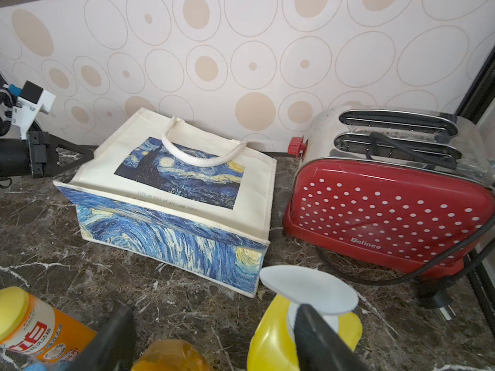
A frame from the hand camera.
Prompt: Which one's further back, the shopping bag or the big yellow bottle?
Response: shopping bag

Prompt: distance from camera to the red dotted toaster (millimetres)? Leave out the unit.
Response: 339

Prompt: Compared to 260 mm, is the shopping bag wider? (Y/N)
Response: Y

